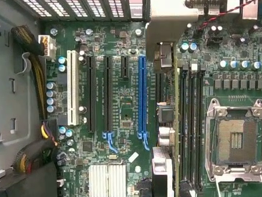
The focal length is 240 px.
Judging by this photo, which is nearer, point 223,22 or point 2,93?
point 2,93

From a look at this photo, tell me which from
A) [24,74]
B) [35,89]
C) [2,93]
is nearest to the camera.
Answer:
[2,93]

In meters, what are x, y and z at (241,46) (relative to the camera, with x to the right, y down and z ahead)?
(0.134, -0.064, 0.283)

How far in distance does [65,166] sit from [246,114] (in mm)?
230

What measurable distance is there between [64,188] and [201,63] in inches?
8.91

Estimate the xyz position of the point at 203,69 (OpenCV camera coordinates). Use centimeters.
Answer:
(8.2, -3.2, 26.5)

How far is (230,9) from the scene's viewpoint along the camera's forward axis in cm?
25.8

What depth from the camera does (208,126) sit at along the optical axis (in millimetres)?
281

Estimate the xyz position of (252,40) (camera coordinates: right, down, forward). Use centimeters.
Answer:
(14.8, -7.1, 28.3)

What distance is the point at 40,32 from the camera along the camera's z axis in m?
0.295

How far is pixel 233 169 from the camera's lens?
0.272 metres

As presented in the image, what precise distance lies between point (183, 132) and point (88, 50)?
5.88 inches

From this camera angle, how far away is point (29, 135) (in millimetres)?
264

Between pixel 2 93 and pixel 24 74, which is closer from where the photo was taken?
pixel 2 93

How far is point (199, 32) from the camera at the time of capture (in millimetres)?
272

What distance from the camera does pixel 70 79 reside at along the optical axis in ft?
0.923

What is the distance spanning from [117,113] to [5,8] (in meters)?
0.150

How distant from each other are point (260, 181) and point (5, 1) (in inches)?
12.84

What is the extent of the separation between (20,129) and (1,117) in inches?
1.31

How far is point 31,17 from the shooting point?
27.6 cm

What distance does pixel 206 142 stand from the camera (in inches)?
11.02

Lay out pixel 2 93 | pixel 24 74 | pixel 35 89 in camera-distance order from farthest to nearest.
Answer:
pixel 35 89
pixel 24 74
pixel 2 93

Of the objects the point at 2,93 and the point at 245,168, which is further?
the point at 245,168
